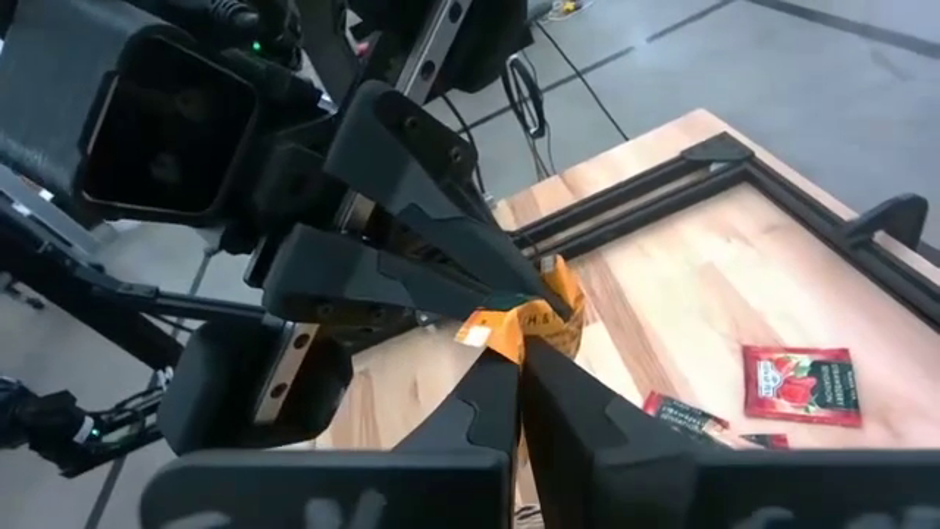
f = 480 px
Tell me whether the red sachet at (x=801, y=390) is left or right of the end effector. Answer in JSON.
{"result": "right"}
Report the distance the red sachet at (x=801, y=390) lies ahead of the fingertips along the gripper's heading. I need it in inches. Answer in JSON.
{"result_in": 8.9}
